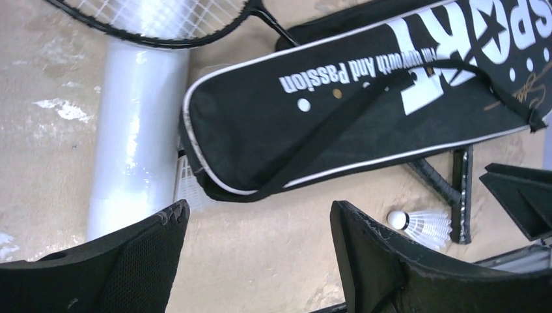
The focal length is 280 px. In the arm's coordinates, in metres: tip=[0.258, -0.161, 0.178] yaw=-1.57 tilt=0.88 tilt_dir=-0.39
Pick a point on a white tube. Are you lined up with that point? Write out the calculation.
White tube: at (146, 71)
Going straight down, the gripper lands at: (234, 191)
Error right in the image ≈ -0.058 m
Error up in the image ≈ 0.089 m
Image right, in the arm's axes = (cos(yaw), sin(yaw)) = (cos(-1.57), sin(-1.57)) = (0.001, -1.000)
Image up, in the arm's axes = (-sin(yaw), cos(yaw)) = (1.000, 0.001)
Move = error right × image right + error up × image up = -0.058 × (0.001, -1.000) + 0.089 × (1.000, 0.001) = (0.089, 0.058) m
New position = tip + move = (0.258, -0.161) + (0.089, 0.058) = (0.347, -0.103) m
Distance to move = √(0.089² + 0.058²) = 0.106 m
Lined up (within 0.02 m)? 0.106 ≥ 0.02, so no
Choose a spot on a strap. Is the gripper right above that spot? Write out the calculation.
Strap: at (338, 122)
Going straight down, the gripper lands at: (234, 191)
Error right in the image ≈ 0.093 m
Error up in the image ≈ 0.054 m
Image right, in the arm's axes = (cos(yaw), sin(yaw)) = (cos(-1.57), sin(-1.57)) = (0.001, -1.000)
Image up, in the arm's axes = (-sin(yaw), cos(yaw)) = (1.000, 0.001)
Move = error right × image right + error up × image up = 0.093 × (0.001, -1.000) + 0.054 × (1.000, 0.001) = (0.054, -0.093) m
New position = tip + move = (0.258, -0.161) + (0.054, -0.093) = (0.312, -0.254) m
Distance to move = √(0.054² + (-0.093)²) = 0.108 m
Lined up (within 0.02 m)? 0.108 ≥ 0.02, so no
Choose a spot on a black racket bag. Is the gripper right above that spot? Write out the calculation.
Black racket bag: at (422, 83)
Going straight down, the gripper lands at: (234, 191)
Error right in the image ≈ 0.220 m
Error up in the image ≈ 0.106 m
Image right, in the arm's axes = (cos(yaw), sin(yaw)) = (cos(-1.57), sin(-1.57)) = (0.001, -1.000)
Image up, in the arm's axes = (-sin(yaw), cos(yaw)) = (1.000, 0.001)
Move = error right × image right + error up × image up = 0.220 × (0.001, -1.000) + 0.106 × (1.000, 0.001) = (0.106, -0.220) m
New position = tip + move = (0.258, -0.161) + (0.106, -0.220) = (0.364, -0.381) m
Distance to move = √(0.106² + (-0.220)²) = 0.244 m
Lined up (within 0.02 m)? 0.244 ≥ 0.02, so no
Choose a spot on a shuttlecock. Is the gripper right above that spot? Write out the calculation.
Shuttlecock: at (424, 224)
Going straight down, the gripper lands at: (234, 191)
Error right in the image ≈ 0.298 m
Error up in the image ≈ -0.075 m
Image right, in the arm's axes = (cos(yaw), sin(yaw)) = (cos(-1.57), sin(-1.57)) = (0.001, -1.000)
Image up, in the arm's axes = (-sin(yaw), cos(yaw)) = (1.000, 0.001)
Move = error right × image right + error up × image up = 0.298 × (0.001, -1.000) + (-0.075) × (1.000, 0.001) = (-0.075, -0.298) m
New position = tip + move = (0.258, -0.161) + (-0.075, -0.298) = (0.183, -0.459) m
Distance to move = √((-0.075)² + (-0.298)²) = 0.307 m
Lined up (within 0.02 m)? 0.307 ≥ 0.02, so no
